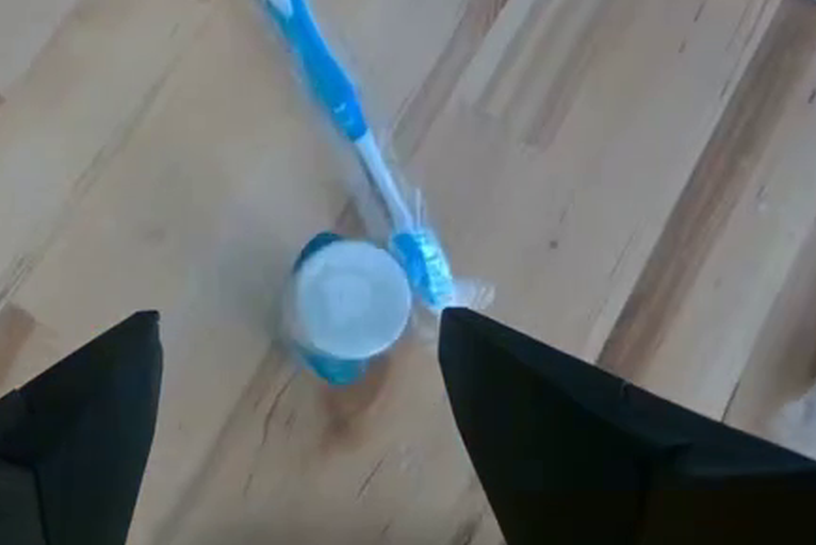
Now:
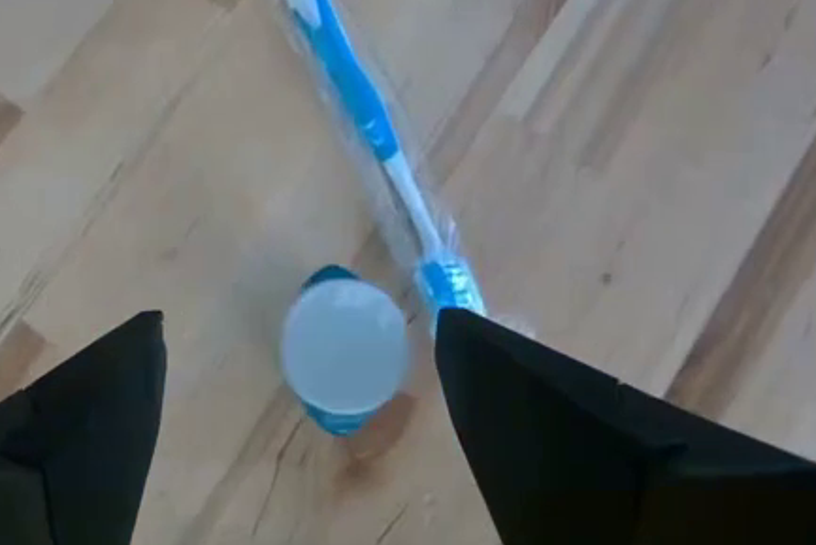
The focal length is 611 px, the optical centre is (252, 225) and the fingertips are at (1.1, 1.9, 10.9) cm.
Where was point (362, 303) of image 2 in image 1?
[370, 265]
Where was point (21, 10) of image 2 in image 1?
out of view
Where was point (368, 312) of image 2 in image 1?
[378, 273]
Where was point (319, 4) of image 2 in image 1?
out of view
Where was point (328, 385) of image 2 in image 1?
[342, 337]
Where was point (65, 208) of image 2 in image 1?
[49, 191]
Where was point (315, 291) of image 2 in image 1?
[318, 255]
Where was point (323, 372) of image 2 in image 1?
[334, 324]
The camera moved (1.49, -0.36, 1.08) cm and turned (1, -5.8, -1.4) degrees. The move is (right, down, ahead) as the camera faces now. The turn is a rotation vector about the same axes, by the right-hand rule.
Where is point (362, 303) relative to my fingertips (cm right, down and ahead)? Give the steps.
Same point in image 1: (370, 265)
Lens distortion: small
With the camera's turn undone = (370, 265) rotated by (-1, 5.8, 1.4) degrees = (435, 281)
Shift in x = 435 − 362 = 73 px
Pixels from centre = 435 − 252 = 183 px
Depth = (focal length × move right − pixels from centre × move ahead) ÷ shift = (611 × 1.49 − 183 × 1.08) ÷ 73 = (910.39 − 197.64) ÷ 73 = 712.75 ÷ 73 = 9.8 cm
Right of the camera = (x − centre x) × depth ÷ focal length = (362 − 252) × 9.8 ÷ 611 = 1.8 cm
Down from the camera = (y − centre y) × depth ÷ focal length = (303 − 225) × 9.8 ÷ 611 = 1.3 cm
From the fingertips = (right, down, depth) − fingertips = (1.8, 1.3, 9.8) − (1.1, 1.9, 10.9) = (0.7, -0.6, -1.1) cm
Between the fingers? yes
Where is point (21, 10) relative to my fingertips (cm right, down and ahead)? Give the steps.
Same point in image 1: out of view, so can't triangulate
Depth ≈ 21.9 cm
Right of the camera ≈ -8.4 cm
Down from the camera ≈ -7.8 cm
From the fingertips = (right, down, depth) − fingertips = (-8.4, -7.8, 21.9) − (1.1, 1.9, 10.9) = (-9.5, -9.7, 11.0) cm
Between the fingers? no
